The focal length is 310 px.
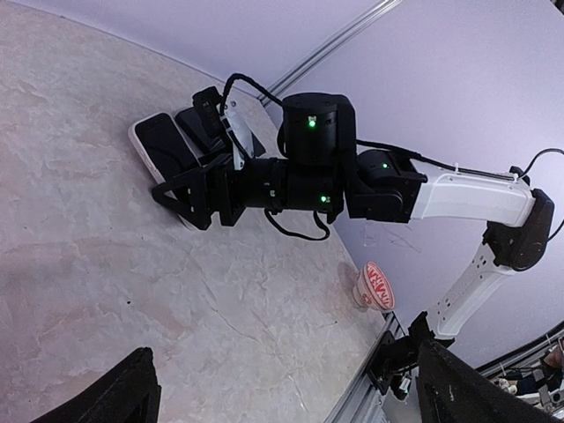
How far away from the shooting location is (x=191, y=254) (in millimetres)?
349

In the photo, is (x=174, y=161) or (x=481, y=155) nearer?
(x=174, y=161)

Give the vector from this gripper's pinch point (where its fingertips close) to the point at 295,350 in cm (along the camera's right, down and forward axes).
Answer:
(1.6, 13.6, 30.0)

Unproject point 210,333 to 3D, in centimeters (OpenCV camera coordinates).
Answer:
(-7.6, 12.7, 30.4)

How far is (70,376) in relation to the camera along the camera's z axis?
0.557 feet

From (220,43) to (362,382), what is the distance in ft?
2.527

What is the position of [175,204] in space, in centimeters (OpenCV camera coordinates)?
(-12.2, -0.9, 34.2)

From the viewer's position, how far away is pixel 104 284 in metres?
0.239

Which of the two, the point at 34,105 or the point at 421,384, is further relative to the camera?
the point at 34,105

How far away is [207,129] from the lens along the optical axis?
0.322 m

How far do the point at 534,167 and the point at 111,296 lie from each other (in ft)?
2.848

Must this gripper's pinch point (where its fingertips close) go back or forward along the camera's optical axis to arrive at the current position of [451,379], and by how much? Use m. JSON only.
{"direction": "back", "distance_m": 0.024}

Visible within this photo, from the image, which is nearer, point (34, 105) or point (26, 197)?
point (26, 197)

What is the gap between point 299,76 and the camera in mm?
888

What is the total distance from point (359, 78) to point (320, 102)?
2.042 feet

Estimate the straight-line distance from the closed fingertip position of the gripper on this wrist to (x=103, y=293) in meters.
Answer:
0.211

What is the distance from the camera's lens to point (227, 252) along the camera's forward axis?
40.2 centimetres

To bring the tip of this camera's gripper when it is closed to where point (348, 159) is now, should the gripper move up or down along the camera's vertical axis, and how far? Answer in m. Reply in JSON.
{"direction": "up", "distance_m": 0.102}

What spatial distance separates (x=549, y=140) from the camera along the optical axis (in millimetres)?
564

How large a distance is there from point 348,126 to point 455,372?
250 millimetres

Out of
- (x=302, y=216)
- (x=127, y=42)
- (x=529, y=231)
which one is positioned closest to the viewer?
(x=529, y=231)

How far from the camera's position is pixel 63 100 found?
293 millimetres

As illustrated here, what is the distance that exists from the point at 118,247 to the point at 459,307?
515 millimetres

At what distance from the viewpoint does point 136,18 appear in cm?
47.6

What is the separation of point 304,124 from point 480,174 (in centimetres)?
22.5

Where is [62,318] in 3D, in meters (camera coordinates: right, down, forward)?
(-0.171, 0.083, 0.190)

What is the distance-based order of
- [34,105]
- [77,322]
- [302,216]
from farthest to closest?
[302,216] → [34,105] → [77,322]
